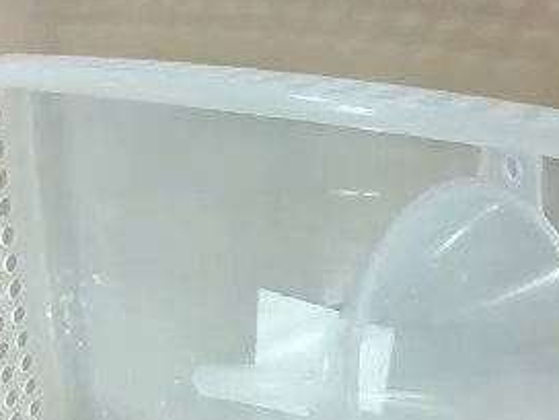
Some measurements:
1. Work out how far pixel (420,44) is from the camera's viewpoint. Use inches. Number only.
8.2
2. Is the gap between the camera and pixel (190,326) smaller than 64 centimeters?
yes
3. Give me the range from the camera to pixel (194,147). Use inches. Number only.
10.0
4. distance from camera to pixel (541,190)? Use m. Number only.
0.203
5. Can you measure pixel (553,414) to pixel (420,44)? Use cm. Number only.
12.2
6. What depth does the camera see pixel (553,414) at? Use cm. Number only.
21.9
